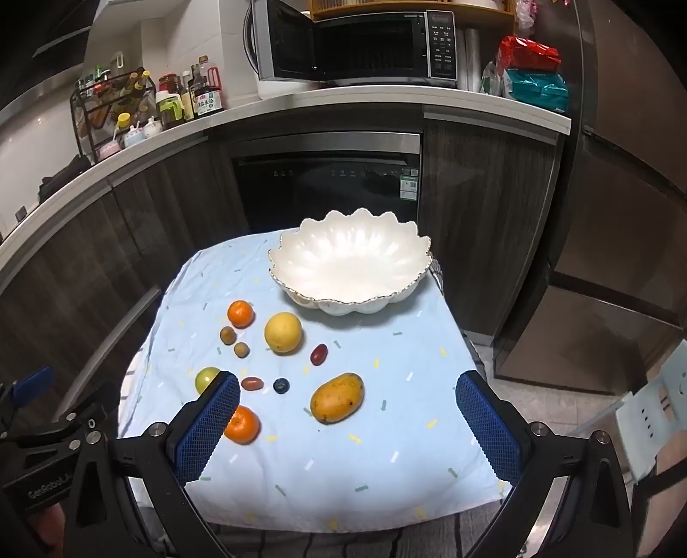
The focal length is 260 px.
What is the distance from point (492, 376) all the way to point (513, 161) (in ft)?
2.307

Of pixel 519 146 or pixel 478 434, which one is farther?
pixel 519 146

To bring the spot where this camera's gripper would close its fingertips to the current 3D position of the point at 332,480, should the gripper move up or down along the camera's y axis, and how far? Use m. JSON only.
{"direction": "down", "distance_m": 0.164}

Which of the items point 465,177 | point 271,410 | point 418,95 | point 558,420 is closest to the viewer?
point 271,410

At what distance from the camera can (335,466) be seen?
0.817ft

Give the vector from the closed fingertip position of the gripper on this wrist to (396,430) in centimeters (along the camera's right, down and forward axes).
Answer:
(5.7, 12.1, 14.7)

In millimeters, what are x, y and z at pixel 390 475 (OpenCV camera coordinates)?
(47, 194, 236)

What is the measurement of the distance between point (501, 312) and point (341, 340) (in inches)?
24.04

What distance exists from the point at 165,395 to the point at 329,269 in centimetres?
37.1

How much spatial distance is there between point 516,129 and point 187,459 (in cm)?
66.4

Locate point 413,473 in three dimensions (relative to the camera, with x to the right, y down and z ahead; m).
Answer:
(0.072, 0.193, 0.234)

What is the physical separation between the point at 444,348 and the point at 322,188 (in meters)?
0.545

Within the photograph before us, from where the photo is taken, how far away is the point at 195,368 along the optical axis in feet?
1.169

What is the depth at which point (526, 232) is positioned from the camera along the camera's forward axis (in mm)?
543

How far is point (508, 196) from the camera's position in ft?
1.667

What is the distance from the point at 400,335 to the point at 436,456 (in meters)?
0.184

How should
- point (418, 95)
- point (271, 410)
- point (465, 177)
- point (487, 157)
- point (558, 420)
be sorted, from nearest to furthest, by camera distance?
point (271, 410)
point (418, 95)
point (487, 157)
point (465, 177)
point (558, 420)

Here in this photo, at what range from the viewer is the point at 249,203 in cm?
81.8

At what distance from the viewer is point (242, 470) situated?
244 mm

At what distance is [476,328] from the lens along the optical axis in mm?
828

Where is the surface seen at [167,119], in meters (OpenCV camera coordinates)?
(-0.649, -0.636, 0.623)

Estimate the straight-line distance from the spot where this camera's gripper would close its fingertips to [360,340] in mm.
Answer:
256

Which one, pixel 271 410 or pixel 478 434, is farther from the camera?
pixel 271 410

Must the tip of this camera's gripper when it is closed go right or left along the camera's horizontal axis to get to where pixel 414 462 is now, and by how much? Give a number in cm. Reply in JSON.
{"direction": "right", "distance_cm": 7.3}

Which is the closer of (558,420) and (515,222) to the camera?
(515,222)

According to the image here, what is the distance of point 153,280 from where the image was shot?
0.605m

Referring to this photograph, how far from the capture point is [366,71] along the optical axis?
586 millimetres
